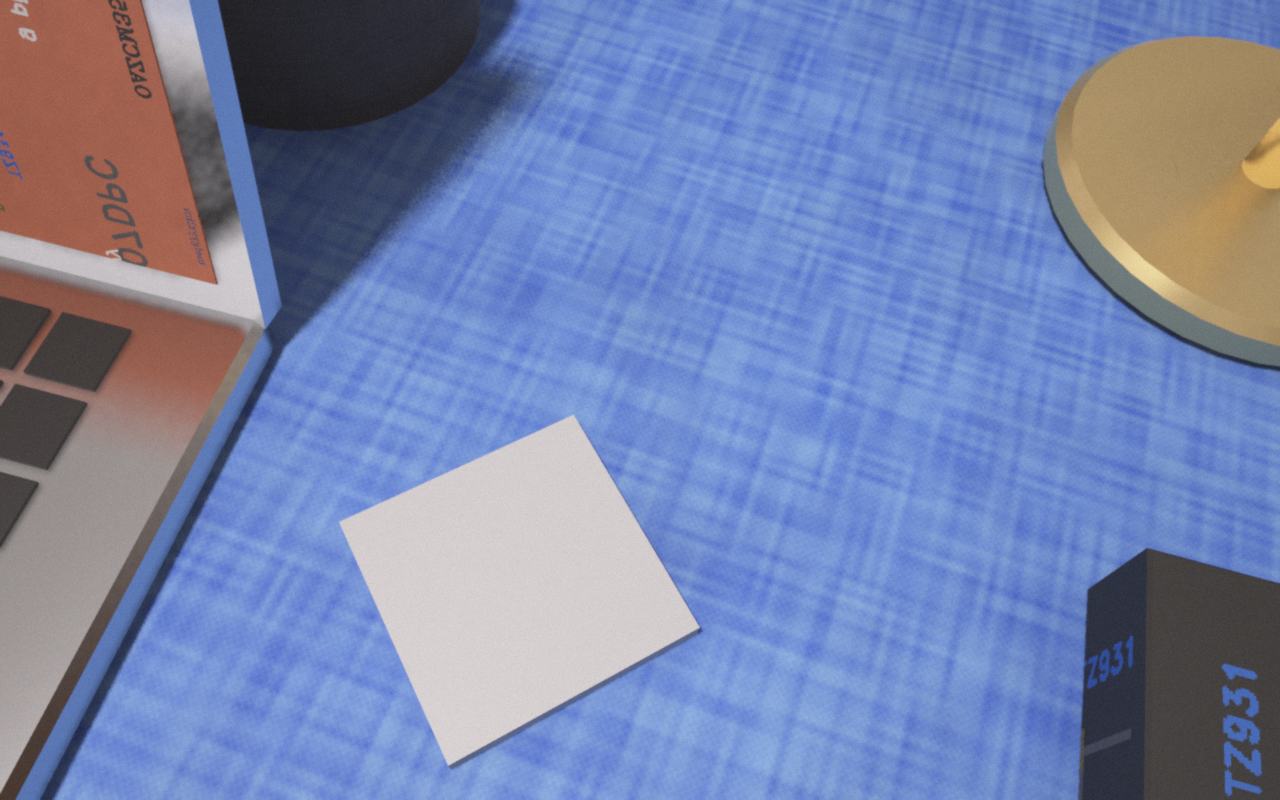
If I'm looking through this camera, how far away is the tile at pixel (515, 587)? Measure in centimeters. Just the number. 20.3
Depth to the surface at (674, 737), please. Measure in centimeters. Just the number. 19.5
The surface at (74, 115) is how far from the tile at pixel (515, 587)? Measure in centimeters. Just the number. 12.5
How far is the surface at (634, 346) from where the picture was taken? Measure in centimeters. Just the number. 23.9
